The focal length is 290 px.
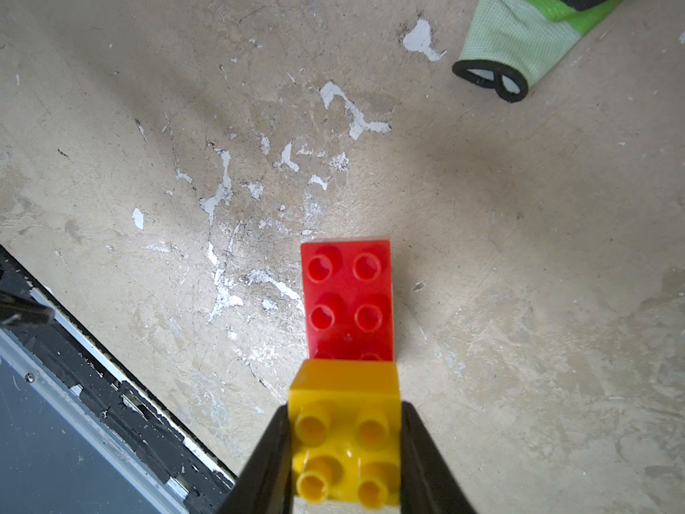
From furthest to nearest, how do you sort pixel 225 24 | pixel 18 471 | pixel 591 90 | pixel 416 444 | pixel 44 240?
1. pixel 18 471
2. pixel 44 240
3. pixel 225 24
4. pixel 591 90
5. pixel 416 444

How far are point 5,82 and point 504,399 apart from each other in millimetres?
514

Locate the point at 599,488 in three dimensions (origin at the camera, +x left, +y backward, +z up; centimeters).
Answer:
(-20.4, -23.2, -17.1)

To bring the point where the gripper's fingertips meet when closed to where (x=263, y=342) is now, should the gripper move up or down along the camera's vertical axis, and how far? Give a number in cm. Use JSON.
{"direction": "down", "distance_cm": 2.1}

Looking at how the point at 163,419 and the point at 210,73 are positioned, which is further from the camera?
the point at 163,419

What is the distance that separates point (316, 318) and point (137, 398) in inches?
11.69

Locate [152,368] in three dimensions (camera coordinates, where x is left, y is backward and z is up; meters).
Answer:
(0.188, -0.285, -0.103)

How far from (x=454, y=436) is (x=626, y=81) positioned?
0.890 feet

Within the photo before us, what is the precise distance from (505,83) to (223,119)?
21.1 cm

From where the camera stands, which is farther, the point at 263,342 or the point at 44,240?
the point at 44,240

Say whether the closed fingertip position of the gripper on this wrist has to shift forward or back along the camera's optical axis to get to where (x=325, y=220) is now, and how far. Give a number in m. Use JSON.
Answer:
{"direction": "forward", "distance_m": 0.141}

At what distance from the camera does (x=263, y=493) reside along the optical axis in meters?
0.062

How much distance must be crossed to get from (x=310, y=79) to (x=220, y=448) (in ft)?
1.067

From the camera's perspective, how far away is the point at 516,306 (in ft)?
0.729

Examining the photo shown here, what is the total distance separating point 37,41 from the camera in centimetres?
25.5

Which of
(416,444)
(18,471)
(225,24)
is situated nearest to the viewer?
(416,444)

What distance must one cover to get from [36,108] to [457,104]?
37.1 centimetres

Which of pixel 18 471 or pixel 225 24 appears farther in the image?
pixel 18 471

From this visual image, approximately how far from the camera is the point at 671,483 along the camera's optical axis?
0.223 metres

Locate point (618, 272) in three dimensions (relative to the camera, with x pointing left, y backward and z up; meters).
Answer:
(-0.198, -0.208, -0.010)

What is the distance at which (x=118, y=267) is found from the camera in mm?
274

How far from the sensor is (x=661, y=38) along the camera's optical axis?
0.186 meters

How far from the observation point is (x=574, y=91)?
7.75 inches

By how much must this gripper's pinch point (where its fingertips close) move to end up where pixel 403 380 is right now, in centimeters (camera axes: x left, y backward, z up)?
(-5.1, -15.0, -4.7)

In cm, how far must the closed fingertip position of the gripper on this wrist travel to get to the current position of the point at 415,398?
17.3

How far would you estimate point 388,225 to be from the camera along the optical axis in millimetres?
229

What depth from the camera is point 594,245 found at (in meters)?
0.208
